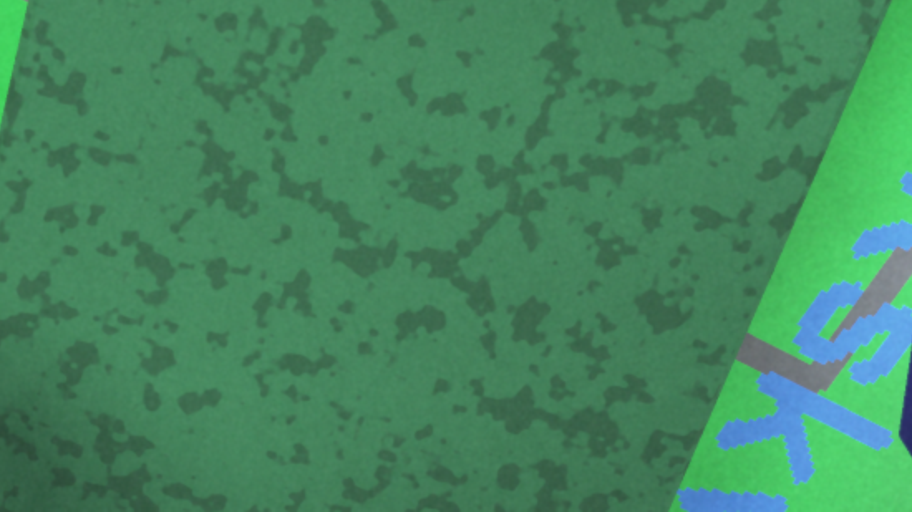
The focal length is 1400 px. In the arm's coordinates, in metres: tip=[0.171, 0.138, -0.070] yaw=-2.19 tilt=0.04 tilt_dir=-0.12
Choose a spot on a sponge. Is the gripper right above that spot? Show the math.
Sponge: at (417, 108)
Spot straight below the gripper: (376, 252)
Offset right in the image ~ 0.004 m
Offset up in the image ~ 0.013 m
Image right, in the arm's axes = (cos(yaw), sin(yaw)) = (cos(-2.19), sin(-2.19)) = (-0.580, -0.814)
Image up, in the arm's axes = (-sin(yaw), cos(yaw)) = (0.814, -0.580)
Move = offset right * image right + offset up * image up = 0.004 * (-0.580, -0.814) + 0.013 * (0.814, -0.580) = (0.008, -0.011) m
Goal = tip + move = (0.171, 0.138) + (0.008, -0.011) = (0.179, 0.127) m
Distance to move = sqrt(0.008**2 + (-0.011)**2) = 0.014 m
Lined up (within 0.02 m)? 0.014 < 0.02, so yes
